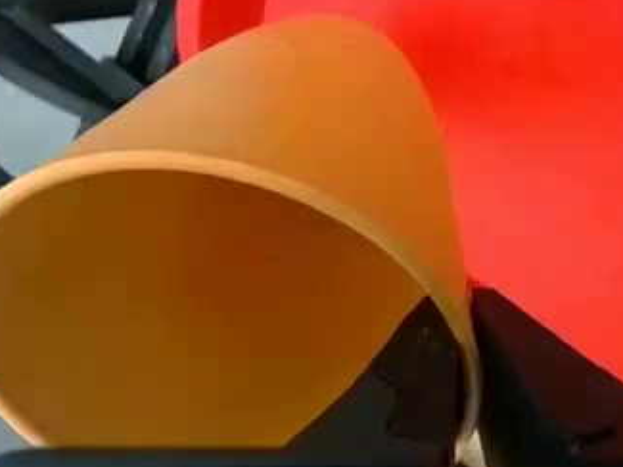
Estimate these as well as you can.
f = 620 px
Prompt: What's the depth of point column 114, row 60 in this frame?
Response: About 235 mm.

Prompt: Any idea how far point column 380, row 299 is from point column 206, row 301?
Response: About 39 mm.

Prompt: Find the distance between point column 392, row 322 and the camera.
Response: About 136 mm.

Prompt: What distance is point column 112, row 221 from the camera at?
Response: About 127 mm.

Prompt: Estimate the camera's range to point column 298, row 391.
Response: About 136 mm.

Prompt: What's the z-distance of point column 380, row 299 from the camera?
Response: About 143 mm.

